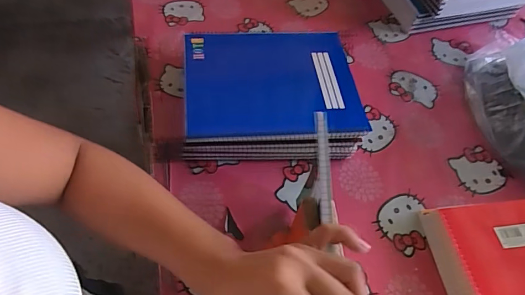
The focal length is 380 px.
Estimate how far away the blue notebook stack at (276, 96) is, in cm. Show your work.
Endpoints: (184, 118), (369, 119)
Real size ≈ 28.4 cm
Size in pixels = √((369 − 184)² + (119 − 118)²) = 185 px
Distance from the camera = focal length × real size / size in pixels = 380 × 28.4 / 185 = 58.3 cm
